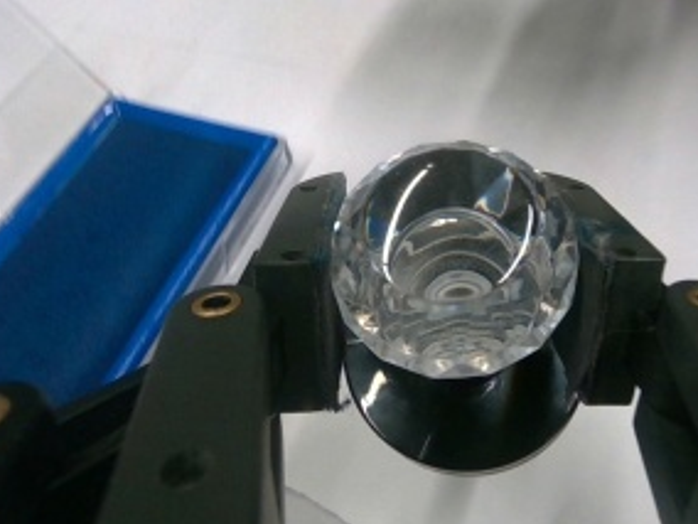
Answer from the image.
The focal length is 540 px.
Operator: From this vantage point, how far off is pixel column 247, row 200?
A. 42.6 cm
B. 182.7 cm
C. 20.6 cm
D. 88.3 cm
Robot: C
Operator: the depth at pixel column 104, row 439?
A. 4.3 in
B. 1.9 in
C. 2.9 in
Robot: C
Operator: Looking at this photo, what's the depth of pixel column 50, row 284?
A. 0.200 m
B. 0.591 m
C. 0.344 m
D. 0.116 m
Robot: A
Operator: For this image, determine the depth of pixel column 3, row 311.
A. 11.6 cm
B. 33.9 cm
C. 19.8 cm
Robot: C
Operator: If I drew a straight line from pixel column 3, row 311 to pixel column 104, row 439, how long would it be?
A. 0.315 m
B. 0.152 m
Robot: B
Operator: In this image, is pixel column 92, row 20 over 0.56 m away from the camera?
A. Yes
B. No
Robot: B
